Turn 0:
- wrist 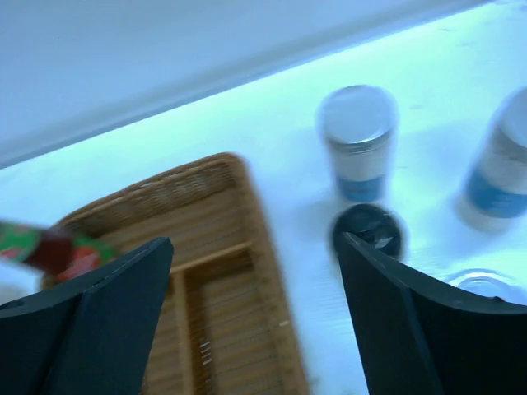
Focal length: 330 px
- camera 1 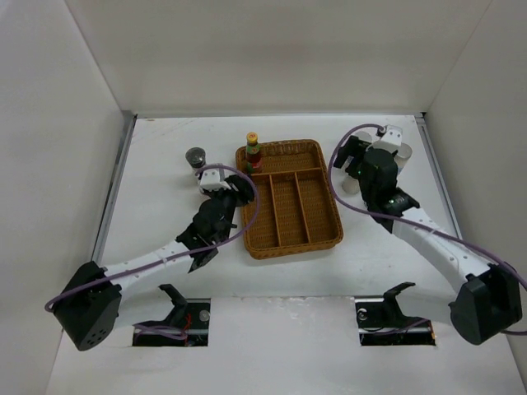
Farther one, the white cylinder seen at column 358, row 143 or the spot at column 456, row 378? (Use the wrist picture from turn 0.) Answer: The white cylinder seen at column 358, row 143.
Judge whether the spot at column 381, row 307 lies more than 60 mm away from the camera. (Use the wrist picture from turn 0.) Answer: Yes.
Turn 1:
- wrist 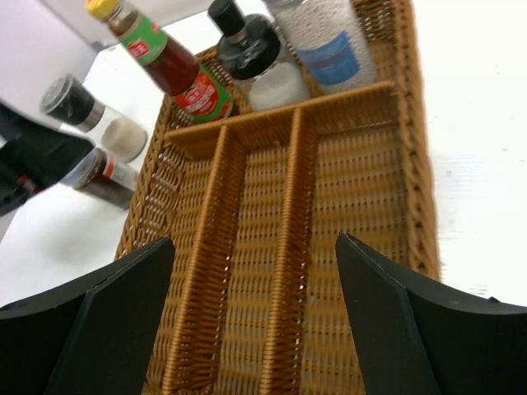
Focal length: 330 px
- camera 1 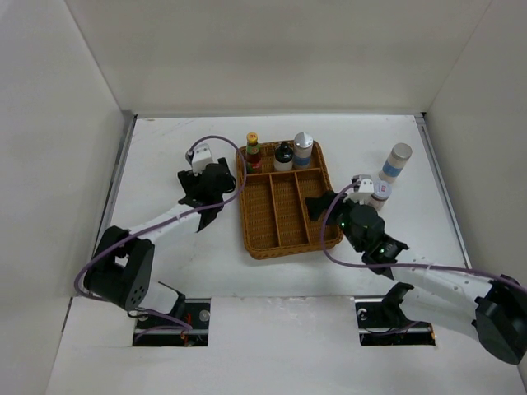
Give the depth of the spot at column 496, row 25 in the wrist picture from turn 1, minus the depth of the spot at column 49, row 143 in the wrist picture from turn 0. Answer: -332 mm.
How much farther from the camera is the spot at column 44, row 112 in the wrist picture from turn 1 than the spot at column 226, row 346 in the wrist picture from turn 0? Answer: 64 mm.
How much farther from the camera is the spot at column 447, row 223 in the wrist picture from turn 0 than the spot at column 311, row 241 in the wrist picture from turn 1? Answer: 50 mm.
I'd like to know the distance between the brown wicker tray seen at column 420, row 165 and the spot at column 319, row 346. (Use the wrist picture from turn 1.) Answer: 156 mm.
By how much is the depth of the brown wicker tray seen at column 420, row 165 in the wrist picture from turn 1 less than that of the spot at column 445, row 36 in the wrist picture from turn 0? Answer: 223 mm.
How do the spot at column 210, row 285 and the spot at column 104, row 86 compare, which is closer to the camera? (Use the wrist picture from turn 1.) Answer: The spot at column 210, row 285.
